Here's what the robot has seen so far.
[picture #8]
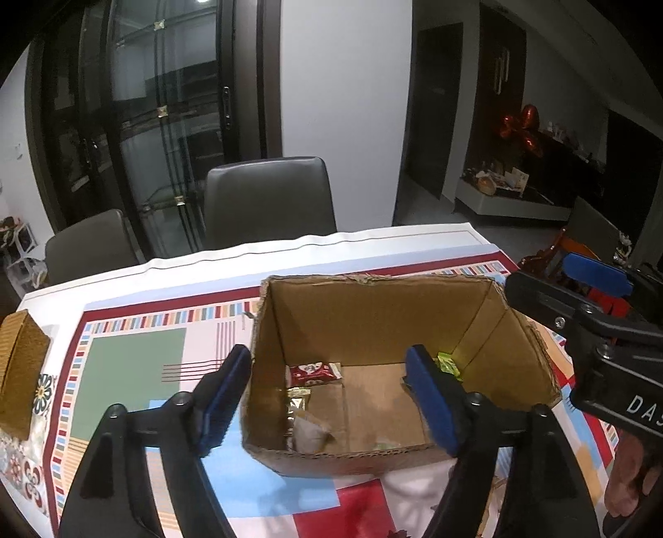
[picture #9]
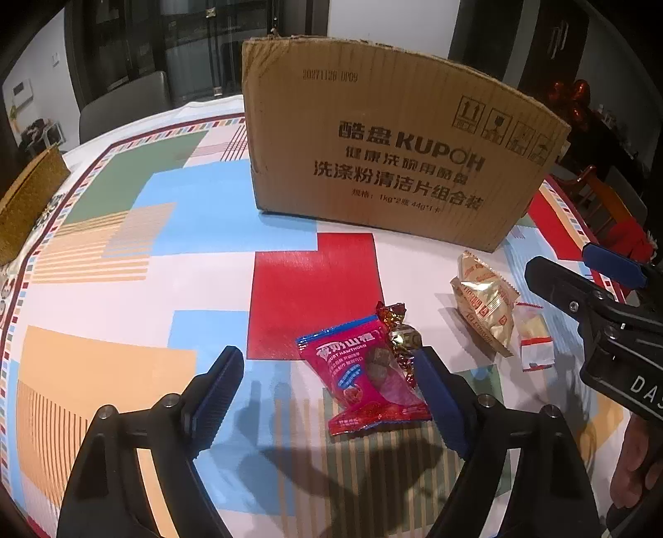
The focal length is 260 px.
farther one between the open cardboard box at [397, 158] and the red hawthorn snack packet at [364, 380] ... the open cardboard box
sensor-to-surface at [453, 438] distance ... 2.6 inches
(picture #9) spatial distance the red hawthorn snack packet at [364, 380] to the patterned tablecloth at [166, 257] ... 7.5 inches
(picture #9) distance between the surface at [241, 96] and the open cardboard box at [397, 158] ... 19.8 inches
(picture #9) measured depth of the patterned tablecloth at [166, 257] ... 7.6 inches
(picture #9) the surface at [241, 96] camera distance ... 17.4 inches
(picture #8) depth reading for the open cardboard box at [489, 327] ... 9.2 inches
